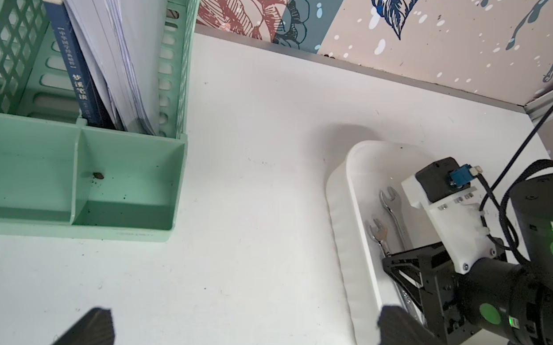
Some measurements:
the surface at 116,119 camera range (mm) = 242
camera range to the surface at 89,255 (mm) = 267
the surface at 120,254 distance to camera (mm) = 278
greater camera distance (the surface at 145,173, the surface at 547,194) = surface at 145,173
